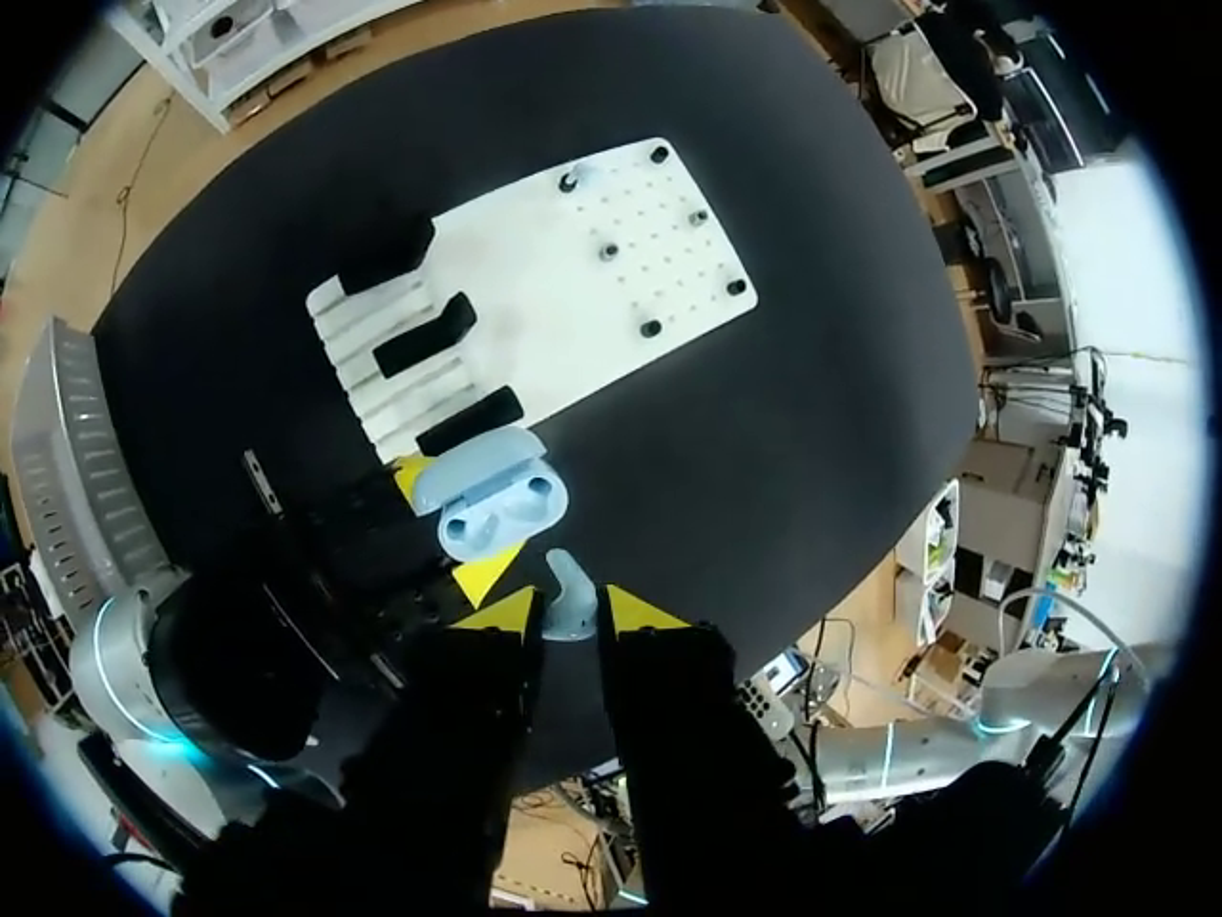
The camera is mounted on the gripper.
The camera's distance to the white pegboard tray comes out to 25.1 centimetres.
